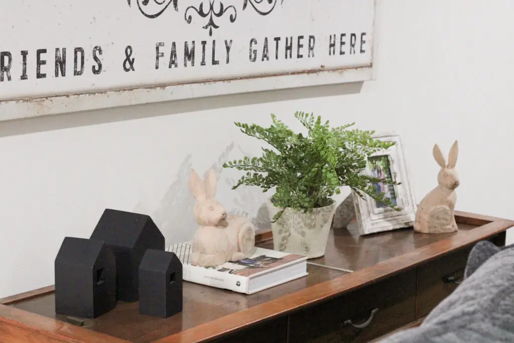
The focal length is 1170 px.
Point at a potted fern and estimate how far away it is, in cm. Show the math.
Pixel: (307, 177)
Endpoints: (274, 248), (352, 123)
Size in the image = √((352 − 274)² + (248 − 123)²) = 147 px
Physical size ≈ 32.0 cm
Distance from the camera = focal length × physical size / size in the image = 1170 × 32.0 / 147 = 254.7 cm
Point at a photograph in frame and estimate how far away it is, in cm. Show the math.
Pixel: (395, 193)
Endpoints: (381, 231), (394, 132)
Size in the image = √((394 − 381)² + (231 − 132)²) = 100 px
Physical size ≈ 24.2 cm
Distance from the camera = focal length × physical size / size in the image = 1170 × 24.2 / 100 = 283.1 cm
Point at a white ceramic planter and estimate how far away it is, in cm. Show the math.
Pixel: (302, 230)
Endpoints: (273, 232), (329, 229)
Size in the image = √((329 − 273)² + (232 − 229)²) = 56 px
Physical size ≈ 12.3 cm
Distance from the camera = focal length × physical size / size in the image = 1170 × 12.3 / 56 = 257.0 cm
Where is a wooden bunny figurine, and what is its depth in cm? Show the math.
Pixel: (217, 227)
Endpoints: (191, 169), (231, 259)
Size in the image = √((231 − 191)² + (259 − 169)²) = 98 px
Physical size ≈ 20.0 cm
Distance from the camera = focal length × physical size / size in the image = 1170 × 20.0 / 98 = 238.8 cm
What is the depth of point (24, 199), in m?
2.299
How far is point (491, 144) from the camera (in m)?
3.627
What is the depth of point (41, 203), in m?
2.330
